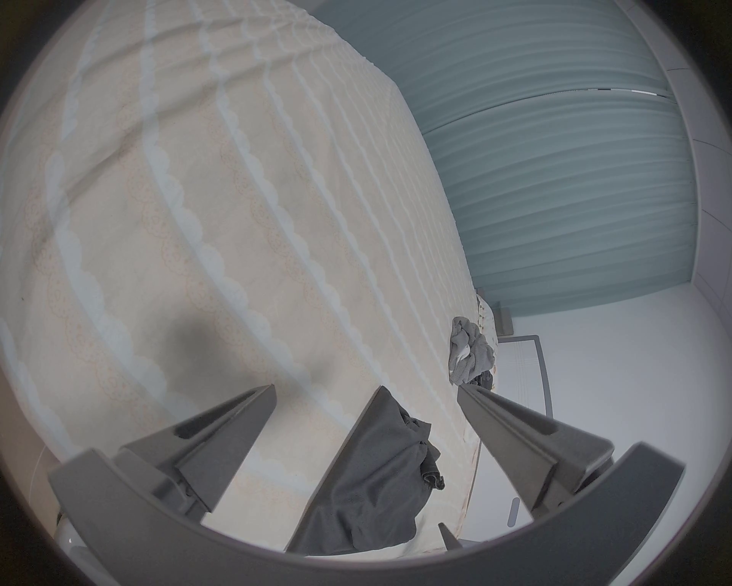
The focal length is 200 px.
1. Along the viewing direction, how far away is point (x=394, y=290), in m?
0.312 metres.
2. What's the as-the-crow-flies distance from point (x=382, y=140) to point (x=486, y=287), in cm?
161.1 centimetres.
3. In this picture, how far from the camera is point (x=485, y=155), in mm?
1045 millimetres.
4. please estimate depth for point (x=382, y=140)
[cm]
38.5 centimetres.
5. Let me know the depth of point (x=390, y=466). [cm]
19.2 centimetres.
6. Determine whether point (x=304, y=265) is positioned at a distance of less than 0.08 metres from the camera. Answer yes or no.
No.
